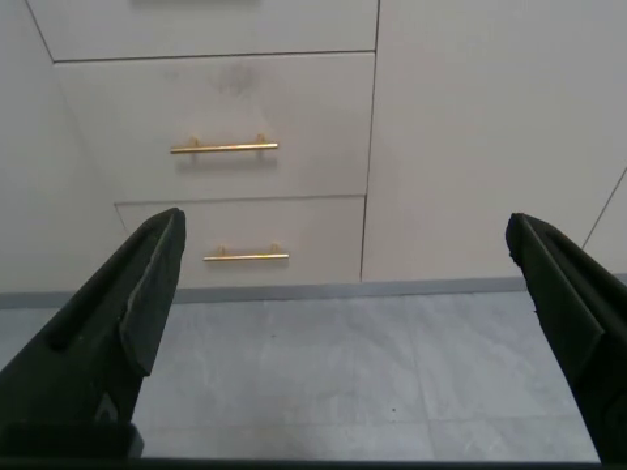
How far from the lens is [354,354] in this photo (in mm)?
837

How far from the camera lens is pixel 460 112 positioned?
1.984 ft

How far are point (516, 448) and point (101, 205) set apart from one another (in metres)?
0.80

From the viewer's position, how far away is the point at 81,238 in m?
0.75

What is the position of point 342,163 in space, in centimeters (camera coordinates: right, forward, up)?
(4.4, 65.1, 10.8)

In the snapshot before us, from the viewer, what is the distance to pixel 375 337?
0.86 meters

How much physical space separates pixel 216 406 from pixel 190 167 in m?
0.44

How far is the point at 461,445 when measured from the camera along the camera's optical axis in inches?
28.18

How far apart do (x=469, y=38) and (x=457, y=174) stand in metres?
0.21

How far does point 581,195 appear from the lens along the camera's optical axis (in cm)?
72.8

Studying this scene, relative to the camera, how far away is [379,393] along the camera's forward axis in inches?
30.74

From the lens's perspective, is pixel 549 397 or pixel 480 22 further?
pixel 549 397

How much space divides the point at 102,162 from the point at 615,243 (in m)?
0.94

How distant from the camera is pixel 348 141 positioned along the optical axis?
625 millimetres

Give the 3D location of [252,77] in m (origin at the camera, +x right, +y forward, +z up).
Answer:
(-0.079, 0.555, 0.204)

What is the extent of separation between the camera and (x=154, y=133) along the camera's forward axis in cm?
60.6

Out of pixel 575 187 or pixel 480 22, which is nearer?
pixel 480 22

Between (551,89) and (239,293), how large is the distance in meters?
0.69

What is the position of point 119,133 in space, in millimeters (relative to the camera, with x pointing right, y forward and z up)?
(-275, 605, 143)

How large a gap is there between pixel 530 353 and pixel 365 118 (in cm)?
57.0

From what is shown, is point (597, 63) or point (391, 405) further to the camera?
point (391, 405)
